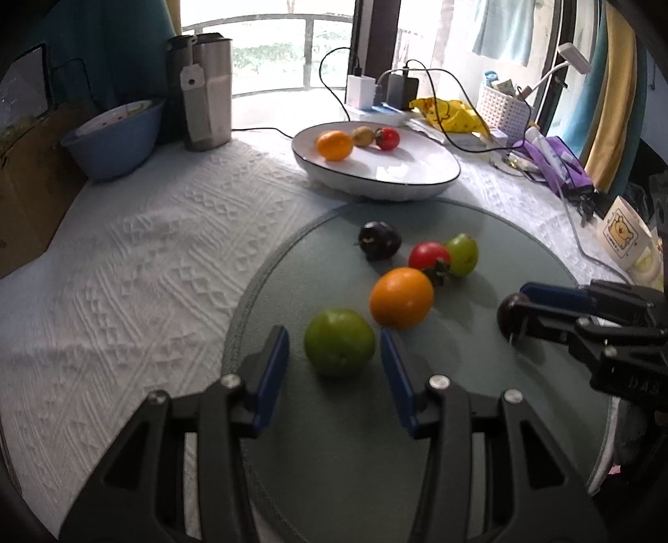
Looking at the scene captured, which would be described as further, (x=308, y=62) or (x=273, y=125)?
(x=308, y=62)

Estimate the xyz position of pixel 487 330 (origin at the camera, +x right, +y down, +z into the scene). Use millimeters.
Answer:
(100, 39, 138)

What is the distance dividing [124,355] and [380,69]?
0.567 m

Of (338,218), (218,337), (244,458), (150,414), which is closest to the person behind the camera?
(150,414)

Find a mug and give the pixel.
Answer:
[626, 238]

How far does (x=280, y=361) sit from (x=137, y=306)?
0.112m

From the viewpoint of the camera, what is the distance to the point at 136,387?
99 mm

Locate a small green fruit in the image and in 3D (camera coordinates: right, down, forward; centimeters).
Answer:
[462, 254], at (8.5, -1.0, 15.1)

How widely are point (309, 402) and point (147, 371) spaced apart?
0.304 ft

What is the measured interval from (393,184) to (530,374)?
6.58 inches

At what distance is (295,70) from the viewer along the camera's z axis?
1.447 m

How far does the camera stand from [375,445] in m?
0.096

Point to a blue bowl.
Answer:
(112, 138)

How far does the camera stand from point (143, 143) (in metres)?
0.231

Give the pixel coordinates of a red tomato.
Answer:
(428, 257)

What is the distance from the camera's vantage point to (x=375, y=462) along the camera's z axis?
0.298 ft

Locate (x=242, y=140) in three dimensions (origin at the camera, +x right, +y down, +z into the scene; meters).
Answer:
(-0.122, -0.175, 0.304)

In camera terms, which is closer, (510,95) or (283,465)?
(283,465)

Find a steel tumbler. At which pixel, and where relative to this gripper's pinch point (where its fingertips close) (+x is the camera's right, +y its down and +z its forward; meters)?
(208, 92), offset (-0.146, -0.245, 0.094)

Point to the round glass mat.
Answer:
[480,355]

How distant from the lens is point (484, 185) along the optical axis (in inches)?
10.69

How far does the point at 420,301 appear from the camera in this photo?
0.118m

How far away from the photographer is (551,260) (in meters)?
0.189
